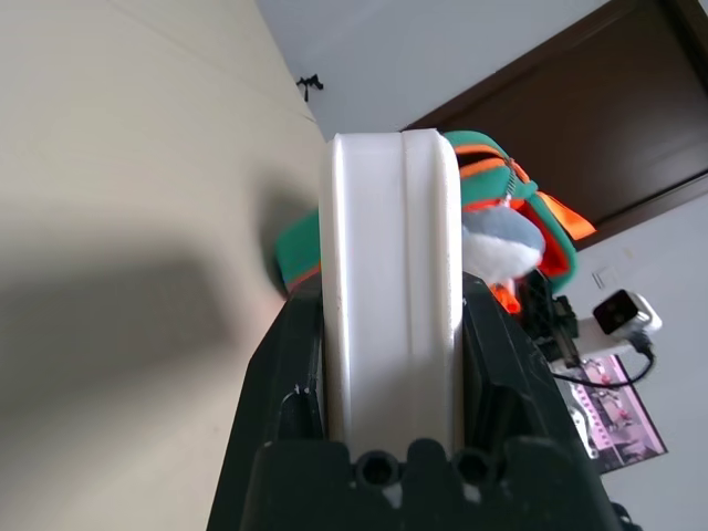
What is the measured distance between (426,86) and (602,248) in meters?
1.260

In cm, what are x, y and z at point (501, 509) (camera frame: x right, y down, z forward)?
(1.9, 3.1, 5.6)

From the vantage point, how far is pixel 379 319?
0.300 ft

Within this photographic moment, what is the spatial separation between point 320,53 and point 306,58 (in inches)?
3.14

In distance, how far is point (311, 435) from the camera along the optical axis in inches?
3.17

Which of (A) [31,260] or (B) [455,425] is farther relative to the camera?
(A) [31,260]

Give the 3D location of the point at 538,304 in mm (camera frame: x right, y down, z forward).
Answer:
(177, 34, 422)

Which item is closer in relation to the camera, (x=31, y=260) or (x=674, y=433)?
(x=31, y=260)

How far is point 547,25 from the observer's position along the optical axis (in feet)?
7.109

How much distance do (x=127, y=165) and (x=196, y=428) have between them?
0.175 metres

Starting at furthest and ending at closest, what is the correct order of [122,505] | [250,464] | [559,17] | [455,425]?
[559,17]
[122,505]
[455,425]
[250,464]

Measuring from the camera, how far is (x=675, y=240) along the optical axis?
2189 millimetres

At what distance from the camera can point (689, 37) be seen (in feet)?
6.772

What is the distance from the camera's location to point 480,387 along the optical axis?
0.079m

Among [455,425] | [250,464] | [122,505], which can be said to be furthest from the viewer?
[122,505]

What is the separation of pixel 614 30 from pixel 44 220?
2.641 meters

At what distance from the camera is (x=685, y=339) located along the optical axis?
223.3cm

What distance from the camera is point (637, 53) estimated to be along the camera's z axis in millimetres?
2116

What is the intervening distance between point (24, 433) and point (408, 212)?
6.97 inches

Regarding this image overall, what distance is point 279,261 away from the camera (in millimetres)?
424

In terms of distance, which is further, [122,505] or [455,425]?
[122,505]

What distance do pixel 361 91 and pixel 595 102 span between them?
1206 mm

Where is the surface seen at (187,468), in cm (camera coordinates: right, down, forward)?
(-8.9, 10.6, 23.0)
